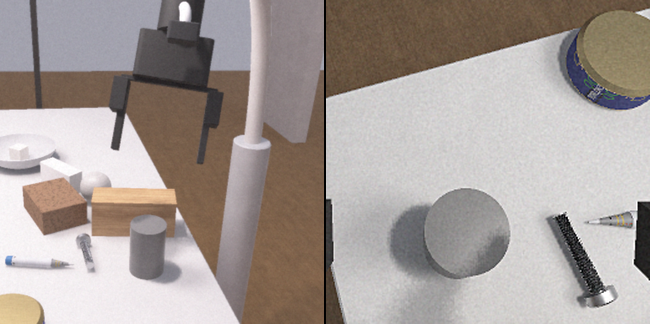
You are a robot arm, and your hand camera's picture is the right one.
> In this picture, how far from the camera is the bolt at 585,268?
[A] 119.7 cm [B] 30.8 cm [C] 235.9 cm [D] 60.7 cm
B
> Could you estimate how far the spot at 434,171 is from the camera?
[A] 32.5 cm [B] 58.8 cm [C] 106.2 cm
A
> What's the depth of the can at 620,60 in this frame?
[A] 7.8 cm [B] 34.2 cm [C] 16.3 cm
B
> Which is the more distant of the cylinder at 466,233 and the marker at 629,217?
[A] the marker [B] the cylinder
A
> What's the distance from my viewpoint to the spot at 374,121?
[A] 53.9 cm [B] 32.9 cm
B
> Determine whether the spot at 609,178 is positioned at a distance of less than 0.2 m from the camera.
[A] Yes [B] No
B
